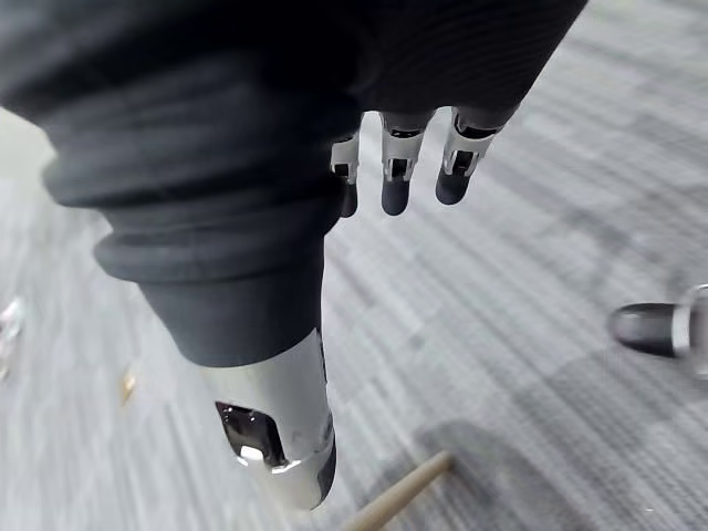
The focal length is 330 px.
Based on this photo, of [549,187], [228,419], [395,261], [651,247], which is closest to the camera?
[228,419]

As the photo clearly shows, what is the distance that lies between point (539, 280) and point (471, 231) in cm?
15.1

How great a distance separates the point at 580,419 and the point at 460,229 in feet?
1.228

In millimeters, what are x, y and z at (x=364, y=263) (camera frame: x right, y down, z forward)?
(44, -33, 774)

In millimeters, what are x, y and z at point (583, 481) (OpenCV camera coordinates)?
(355, 304, 494)

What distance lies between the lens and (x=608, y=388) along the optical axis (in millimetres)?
498

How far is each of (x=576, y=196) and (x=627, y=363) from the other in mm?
282

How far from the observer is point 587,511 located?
0.485m

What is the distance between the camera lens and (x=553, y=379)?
537 mm

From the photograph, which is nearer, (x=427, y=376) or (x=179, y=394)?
(x=427, y=376)

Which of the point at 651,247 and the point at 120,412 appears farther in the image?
the point at 120,412

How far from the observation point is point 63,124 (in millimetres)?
41

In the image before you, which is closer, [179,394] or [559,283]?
[559,283]

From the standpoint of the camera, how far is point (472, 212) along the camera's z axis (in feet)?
2.170

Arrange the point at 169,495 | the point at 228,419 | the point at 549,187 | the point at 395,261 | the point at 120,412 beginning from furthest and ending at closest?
1. the point at 120,412
2. the point at 169,495
3. the point at 395,261
4. the point at 549,187
5. the point at 228,419

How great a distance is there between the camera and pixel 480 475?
0.565m

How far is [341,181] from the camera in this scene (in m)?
0.061

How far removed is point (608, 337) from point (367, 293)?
43.4 centimetres

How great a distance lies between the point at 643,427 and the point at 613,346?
4.52 inches

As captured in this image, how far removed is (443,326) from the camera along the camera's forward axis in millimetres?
647

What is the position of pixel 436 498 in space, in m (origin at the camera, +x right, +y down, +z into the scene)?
(0.162, 0.393, 0.595)

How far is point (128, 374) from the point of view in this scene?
110.4cm

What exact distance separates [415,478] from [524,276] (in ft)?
1.276
